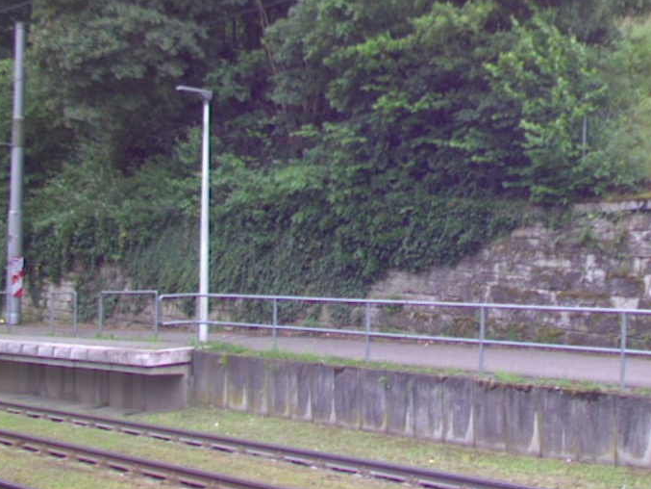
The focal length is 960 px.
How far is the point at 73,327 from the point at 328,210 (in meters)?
9.53

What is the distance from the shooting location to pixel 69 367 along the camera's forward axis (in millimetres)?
17442

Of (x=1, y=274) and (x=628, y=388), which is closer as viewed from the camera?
(x=628, y=388)

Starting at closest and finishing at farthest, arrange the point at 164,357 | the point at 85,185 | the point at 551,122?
the point at 551,122, the point at 164,357, the point at 85,185

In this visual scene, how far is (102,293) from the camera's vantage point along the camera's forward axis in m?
23.7

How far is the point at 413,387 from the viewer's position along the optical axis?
484 inches

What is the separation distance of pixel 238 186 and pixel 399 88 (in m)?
5.70

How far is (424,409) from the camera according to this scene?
12.2 metres

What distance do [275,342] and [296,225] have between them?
7.88 feet

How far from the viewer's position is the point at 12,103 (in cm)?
2940

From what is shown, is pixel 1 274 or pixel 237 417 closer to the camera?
pixel 237 417

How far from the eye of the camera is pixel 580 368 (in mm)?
12048

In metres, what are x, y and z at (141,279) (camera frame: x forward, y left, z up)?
(22.25, 4.06, -0.77)

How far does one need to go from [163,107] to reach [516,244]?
12533mm

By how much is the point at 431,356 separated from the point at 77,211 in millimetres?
12863

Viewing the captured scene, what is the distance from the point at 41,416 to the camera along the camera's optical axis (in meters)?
16.5

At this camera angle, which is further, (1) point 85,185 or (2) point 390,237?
(1) point 85,185

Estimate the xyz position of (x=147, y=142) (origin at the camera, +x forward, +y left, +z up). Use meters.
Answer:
(25.65, 4.55, 2.56)

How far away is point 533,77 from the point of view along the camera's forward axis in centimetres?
1412

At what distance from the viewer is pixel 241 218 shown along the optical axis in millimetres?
19512

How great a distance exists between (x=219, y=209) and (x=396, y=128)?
502 cm

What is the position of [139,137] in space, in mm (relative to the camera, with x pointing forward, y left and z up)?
(25350, 4680, 2680)

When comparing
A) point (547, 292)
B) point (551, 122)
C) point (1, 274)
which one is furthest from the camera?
point (1, 274)
